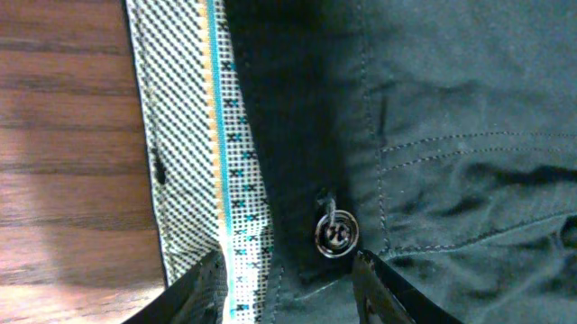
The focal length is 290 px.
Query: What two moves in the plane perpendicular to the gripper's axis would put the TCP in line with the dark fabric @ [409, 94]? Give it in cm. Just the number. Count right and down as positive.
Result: (+4.5, -4.7)
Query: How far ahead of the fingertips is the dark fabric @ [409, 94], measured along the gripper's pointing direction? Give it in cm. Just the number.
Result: 3.8
